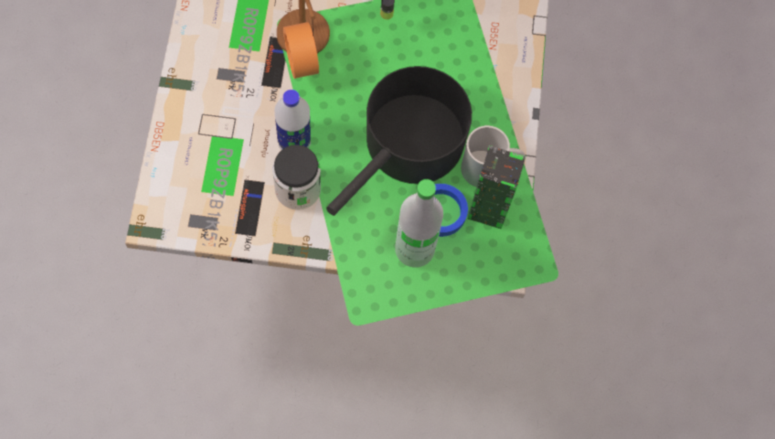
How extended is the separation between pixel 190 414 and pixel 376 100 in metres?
0.945

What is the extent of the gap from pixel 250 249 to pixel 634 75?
136.0cm

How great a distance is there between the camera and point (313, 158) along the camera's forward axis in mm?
2172

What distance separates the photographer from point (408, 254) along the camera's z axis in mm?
2172

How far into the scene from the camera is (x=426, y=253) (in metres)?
2.168

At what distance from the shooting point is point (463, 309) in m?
2.883

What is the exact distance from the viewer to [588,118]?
3085mm

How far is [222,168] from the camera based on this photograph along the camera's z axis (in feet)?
7.504

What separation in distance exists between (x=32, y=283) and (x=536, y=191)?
1.269 m

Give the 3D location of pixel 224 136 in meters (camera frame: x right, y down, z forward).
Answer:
(-0.320, -0.162, 2.312)

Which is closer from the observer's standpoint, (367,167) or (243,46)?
(367,167)

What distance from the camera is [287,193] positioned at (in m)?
2.187

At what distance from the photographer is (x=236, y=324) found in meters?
2.845

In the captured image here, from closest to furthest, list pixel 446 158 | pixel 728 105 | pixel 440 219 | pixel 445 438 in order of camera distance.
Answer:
pixel 440 219, pixel 446 158, pixel 445 438, pixel 728 105

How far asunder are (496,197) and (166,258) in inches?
42.18

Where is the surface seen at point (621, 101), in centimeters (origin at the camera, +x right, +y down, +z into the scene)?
(61.5, -30.9, 310.6)

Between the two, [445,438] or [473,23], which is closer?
[473,23]
